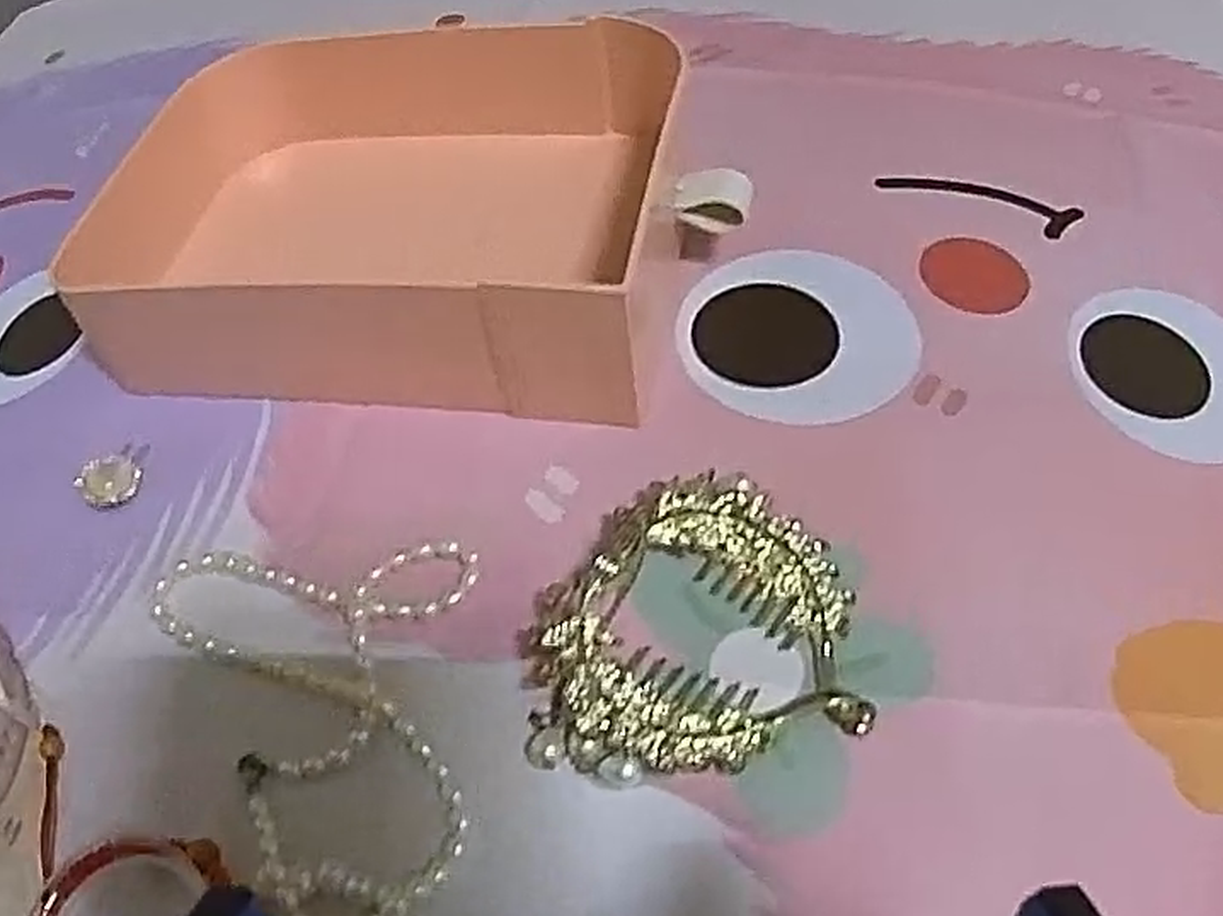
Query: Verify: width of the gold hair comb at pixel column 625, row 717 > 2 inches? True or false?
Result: True.
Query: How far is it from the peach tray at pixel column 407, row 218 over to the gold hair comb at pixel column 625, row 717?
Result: 7.5 inches.
